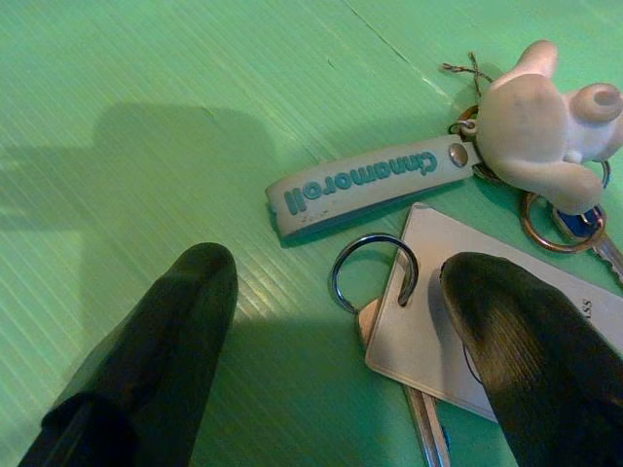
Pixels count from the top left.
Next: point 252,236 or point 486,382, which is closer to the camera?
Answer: point 486,382
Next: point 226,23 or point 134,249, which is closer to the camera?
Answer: point 134,249
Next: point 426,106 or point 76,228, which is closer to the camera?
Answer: point 76,228
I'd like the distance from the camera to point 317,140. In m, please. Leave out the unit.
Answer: 0.129
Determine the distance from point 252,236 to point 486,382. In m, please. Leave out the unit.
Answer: 0.069
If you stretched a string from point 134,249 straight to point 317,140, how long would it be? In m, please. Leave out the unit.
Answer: 0.064
